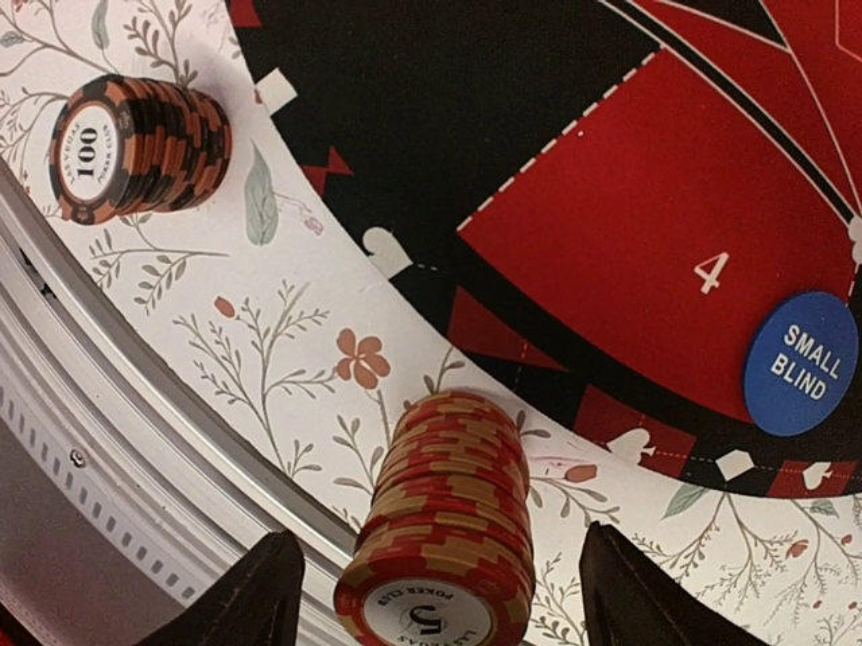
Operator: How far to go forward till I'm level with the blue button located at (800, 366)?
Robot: 3.2 centimetres along the approach axis.
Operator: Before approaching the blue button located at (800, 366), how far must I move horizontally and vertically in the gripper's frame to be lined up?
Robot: Go 11.3 centimetres to the right and 2.6 centimetres up.
